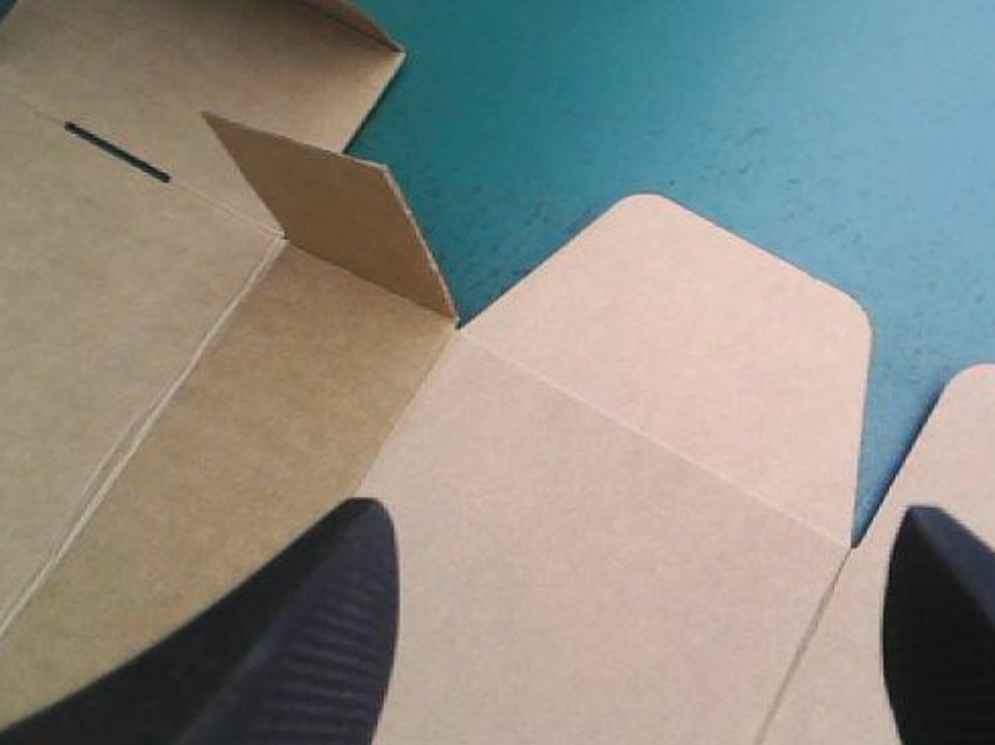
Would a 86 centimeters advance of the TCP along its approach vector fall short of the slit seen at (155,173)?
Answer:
No.
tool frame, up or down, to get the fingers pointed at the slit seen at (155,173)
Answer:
Move the gripper down.
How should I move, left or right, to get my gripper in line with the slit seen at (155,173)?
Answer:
Left, that's it.
